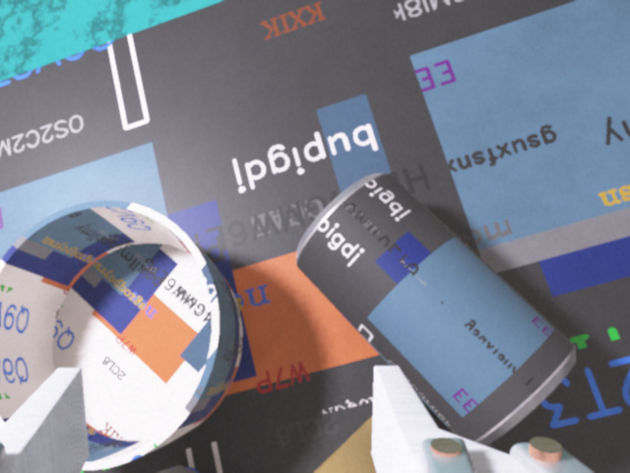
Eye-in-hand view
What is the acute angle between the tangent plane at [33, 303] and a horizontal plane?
Approximately 84°.
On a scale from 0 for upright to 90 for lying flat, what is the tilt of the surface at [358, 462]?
Approximately 90°.
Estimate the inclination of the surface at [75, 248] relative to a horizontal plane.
Approximately 84°.
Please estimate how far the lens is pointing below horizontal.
Approximately 74°.
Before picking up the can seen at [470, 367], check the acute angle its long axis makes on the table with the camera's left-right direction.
Approximately 47°.
